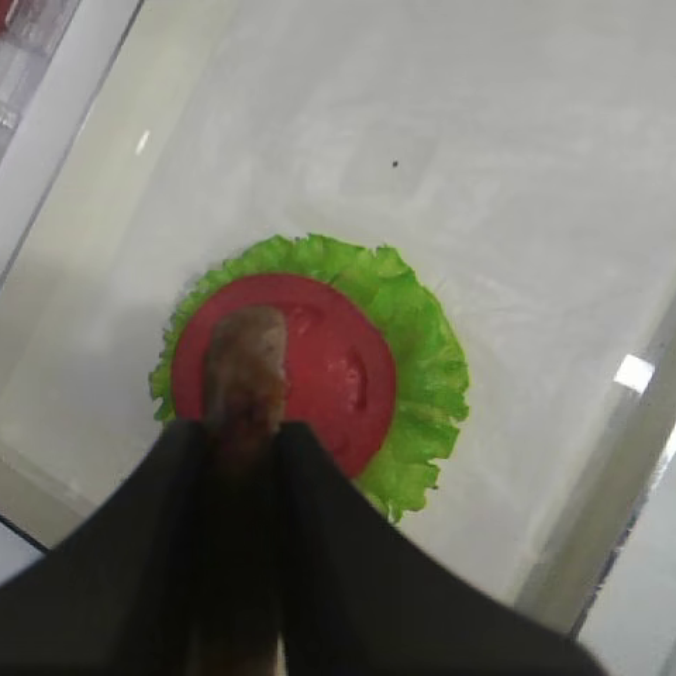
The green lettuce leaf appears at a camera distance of 9.6 in.
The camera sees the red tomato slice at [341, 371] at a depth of 9.7 in.
